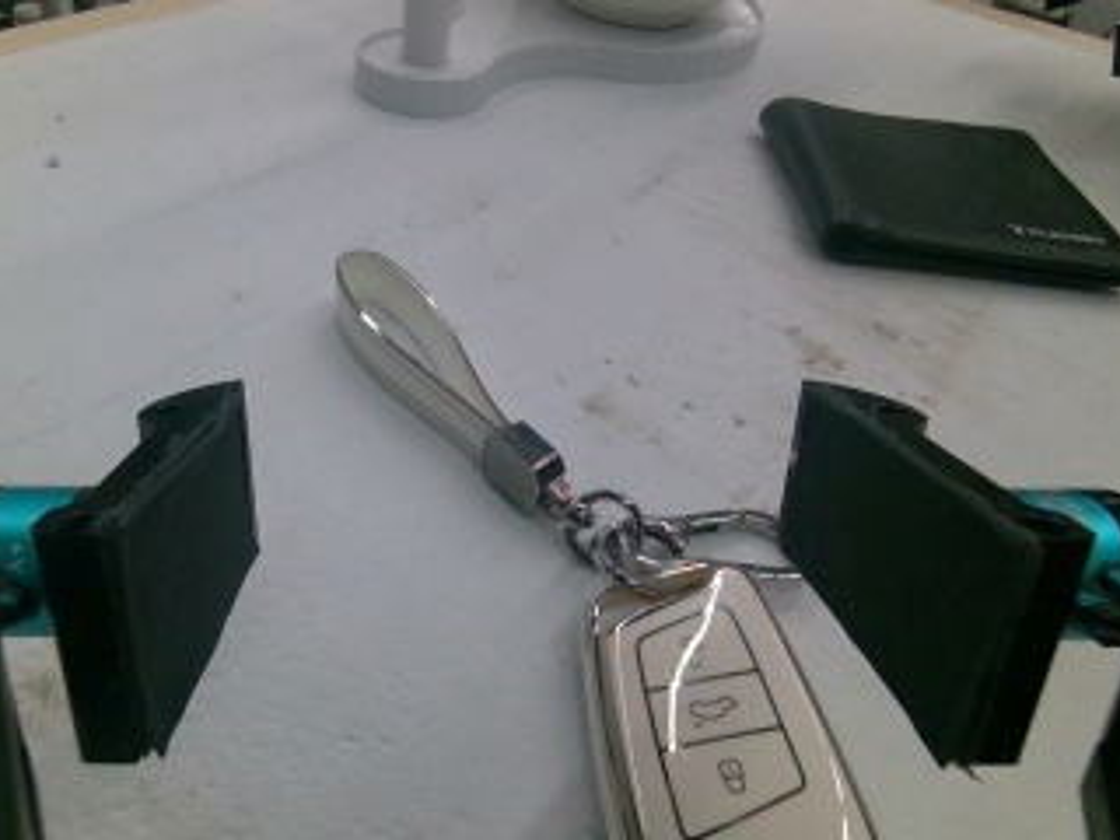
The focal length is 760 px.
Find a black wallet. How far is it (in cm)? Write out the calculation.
Location: (932, 197)
Edges: (784, 175), (1103, 219)
Size in the image = √((1103 − 784)² + (219 − 175)²) = 322 px
True size ≈ 11.4 cm
Depth = focal length × true size ÷ size in the image = 760 × 11.4 ÷ 322 = 26.9 cm
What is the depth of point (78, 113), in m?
0.288
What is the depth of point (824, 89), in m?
0.374
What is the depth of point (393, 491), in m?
0.179
